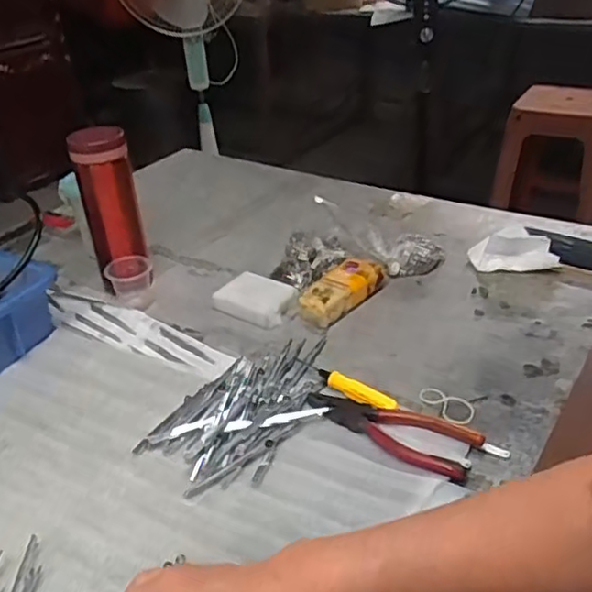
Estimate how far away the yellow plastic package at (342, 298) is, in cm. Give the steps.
Edge pixels: (301, 319), (377, 262)
Physical span across the line of sight: about 10.7 cm
Span in pixels = sqrt((377 - 301)^2 + (319 - 262)^2) = 95 px
Focal length: about 630 px
Depth = focal length * physical span / span in pixels = 630 * 10.7 / 95 = 71.0 cm
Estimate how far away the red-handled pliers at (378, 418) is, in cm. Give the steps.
Edge pixels: (311, 406), (460, 463)
Physical span across the line of sight: about 13.3 cm
Span in pixels = sqrt((460 - 311)^2 + (463 - 406)^2) = 160 px
Depth = focal length * physical span / span in pixels = 630 * 13.3 / 160 = 52.4 cm
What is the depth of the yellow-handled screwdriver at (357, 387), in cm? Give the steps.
Edge pixels: (316, 371), (399, 408)
Physical span across the line of sight: about 8.4 cm
Span in pixels = sqrt((399 - 316)^2 + (408 - 371)^2) = 91 px
Depth = focal length * physical span / span in pixels = 630 * 8.4 / 91 = 58.2 cm
